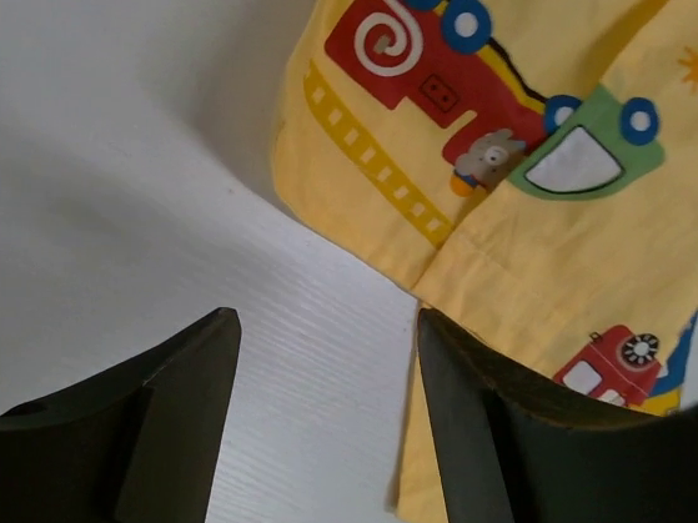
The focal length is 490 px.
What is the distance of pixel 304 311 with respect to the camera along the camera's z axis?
7.96 inches

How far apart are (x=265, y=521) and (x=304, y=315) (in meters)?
0.099

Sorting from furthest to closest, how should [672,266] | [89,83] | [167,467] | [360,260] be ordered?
[672,266], [360,260], [89,83], [167,467]

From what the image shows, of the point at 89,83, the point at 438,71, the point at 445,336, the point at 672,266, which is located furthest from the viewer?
the point at 672,266

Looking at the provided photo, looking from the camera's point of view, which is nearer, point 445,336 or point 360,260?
point 445,336

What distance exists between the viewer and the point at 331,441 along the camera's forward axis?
222mm

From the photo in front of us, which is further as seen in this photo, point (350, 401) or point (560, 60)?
point (350, 401)

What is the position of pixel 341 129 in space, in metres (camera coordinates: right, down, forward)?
(-0.003, -0.051, 0.189)

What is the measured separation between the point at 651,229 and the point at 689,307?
0.173ft

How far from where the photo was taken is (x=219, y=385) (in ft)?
0.413

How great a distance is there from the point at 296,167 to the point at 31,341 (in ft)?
0.363

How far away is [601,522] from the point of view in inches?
1.98

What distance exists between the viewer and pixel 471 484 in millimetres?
89

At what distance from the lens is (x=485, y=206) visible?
20.9 cm

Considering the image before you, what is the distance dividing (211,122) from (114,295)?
7.0 cm

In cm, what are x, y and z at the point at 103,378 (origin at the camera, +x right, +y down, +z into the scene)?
(-4.6, 2.2, 9.1)

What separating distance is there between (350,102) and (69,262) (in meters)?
0.116

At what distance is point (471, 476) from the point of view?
3.50 inches

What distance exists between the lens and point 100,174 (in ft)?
0.529

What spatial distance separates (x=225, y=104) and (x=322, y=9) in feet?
0.158

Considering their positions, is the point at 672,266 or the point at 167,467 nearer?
the point at 167,467

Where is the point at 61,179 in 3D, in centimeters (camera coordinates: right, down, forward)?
(-9.3, -2.7, 15.7)

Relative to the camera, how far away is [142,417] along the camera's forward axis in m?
0.080
